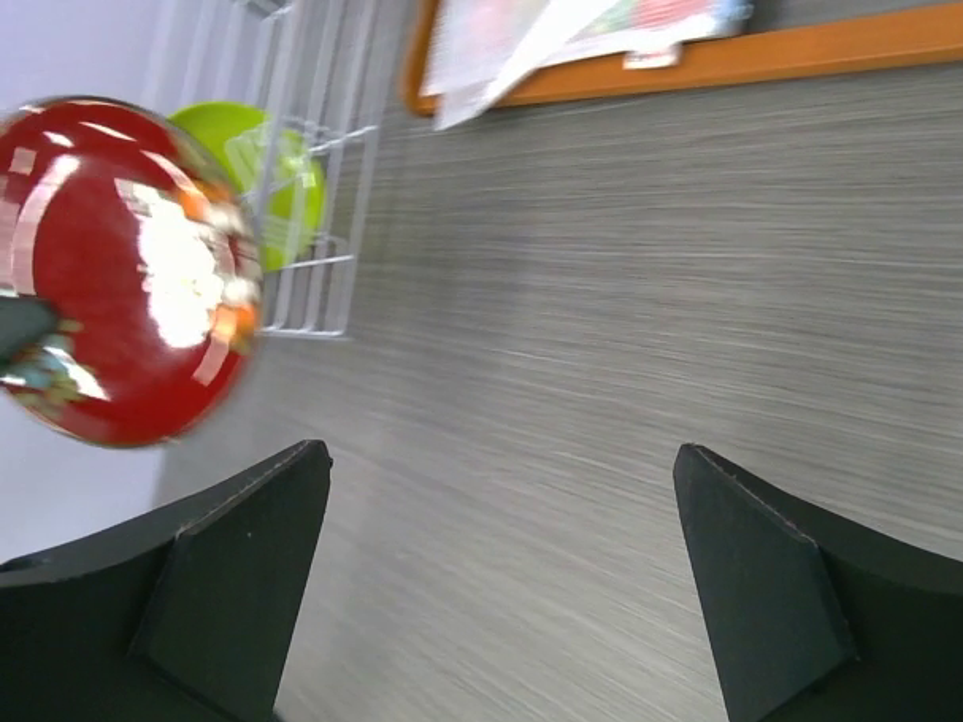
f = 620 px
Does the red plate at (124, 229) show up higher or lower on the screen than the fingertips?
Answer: The red plate at (124, 229) is higher in the picture.
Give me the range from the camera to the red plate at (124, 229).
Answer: 28.3 cm.
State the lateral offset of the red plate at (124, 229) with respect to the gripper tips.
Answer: 17.5 cm left, roughly.
